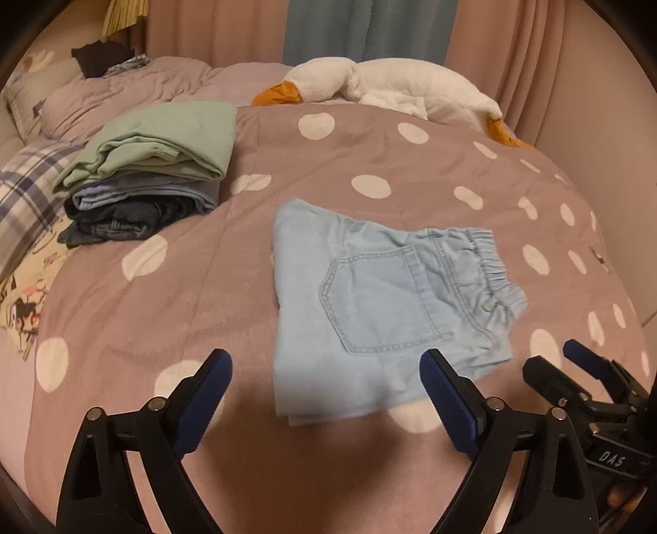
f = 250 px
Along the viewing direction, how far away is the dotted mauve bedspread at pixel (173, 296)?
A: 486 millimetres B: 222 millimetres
B: 222 millimetres

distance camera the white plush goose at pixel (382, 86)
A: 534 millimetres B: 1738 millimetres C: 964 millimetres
A: 534 millimetres

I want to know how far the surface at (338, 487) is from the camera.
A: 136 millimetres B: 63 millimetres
A: 136 millimetres

